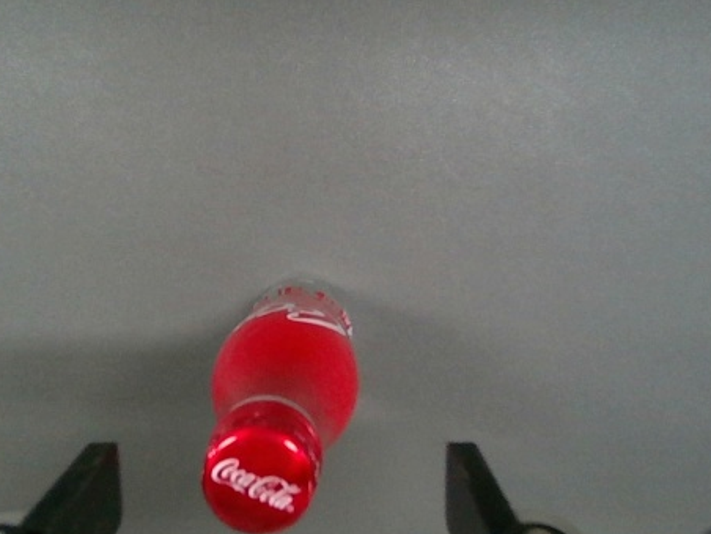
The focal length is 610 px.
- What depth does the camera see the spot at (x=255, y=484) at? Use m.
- 0.153 m
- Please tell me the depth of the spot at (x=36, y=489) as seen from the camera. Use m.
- 0.313 m
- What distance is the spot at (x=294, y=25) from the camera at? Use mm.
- 301 mm
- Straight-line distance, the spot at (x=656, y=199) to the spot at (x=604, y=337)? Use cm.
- 7.6 cm
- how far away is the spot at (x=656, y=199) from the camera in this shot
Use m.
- 0.320 m
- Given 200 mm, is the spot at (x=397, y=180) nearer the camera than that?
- nope
